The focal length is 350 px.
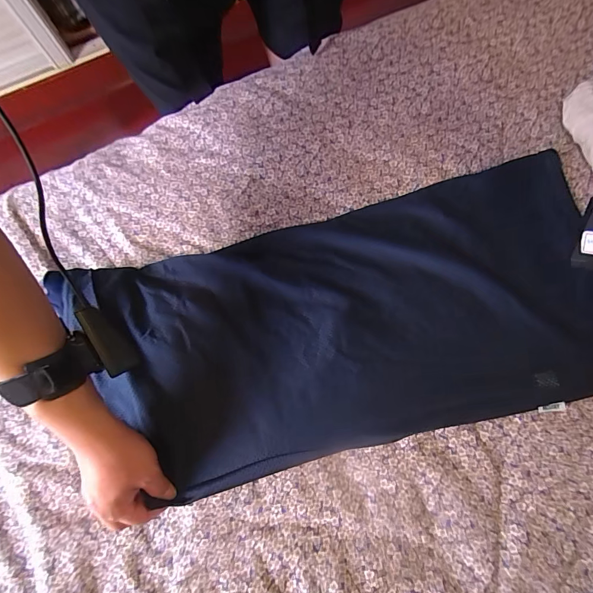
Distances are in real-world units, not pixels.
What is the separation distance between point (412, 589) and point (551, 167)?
556mm

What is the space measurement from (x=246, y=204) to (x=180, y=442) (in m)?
0.316

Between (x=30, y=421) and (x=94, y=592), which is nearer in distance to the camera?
(x=94, y=592)

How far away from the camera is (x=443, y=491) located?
1.177 feet

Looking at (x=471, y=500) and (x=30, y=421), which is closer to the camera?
(x=471, y=500)

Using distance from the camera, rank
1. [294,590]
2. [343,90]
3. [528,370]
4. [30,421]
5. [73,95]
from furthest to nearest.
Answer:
[73,95] → [343,90] → [30,421] → [528,370] → [294,590]

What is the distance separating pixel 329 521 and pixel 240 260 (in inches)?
12.98

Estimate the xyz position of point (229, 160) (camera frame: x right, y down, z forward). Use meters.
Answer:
(-0.089, -0.184, 0.528)

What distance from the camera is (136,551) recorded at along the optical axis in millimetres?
368

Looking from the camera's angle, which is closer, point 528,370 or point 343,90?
point 528,370

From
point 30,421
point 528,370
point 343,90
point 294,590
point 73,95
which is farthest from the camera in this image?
point 73,95

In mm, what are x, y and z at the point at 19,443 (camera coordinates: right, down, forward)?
(-322, 177, 420)

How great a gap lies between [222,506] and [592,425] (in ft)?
1.444

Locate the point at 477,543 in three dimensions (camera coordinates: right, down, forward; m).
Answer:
(0.202, 0.276, 0.338)

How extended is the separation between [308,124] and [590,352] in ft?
1.578

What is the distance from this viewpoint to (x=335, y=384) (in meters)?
0.398

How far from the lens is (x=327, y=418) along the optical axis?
38.4cm

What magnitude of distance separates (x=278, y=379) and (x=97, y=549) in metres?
0.270

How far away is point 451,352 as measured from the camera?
1.353ft

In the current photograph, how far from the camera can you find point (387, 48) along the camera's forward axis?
56.2cm

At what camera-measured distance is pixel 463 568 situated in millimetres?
336

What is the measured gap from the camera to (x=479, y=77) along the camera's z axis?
0.538m

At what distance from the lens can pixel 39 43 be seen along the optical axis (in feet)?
3.802
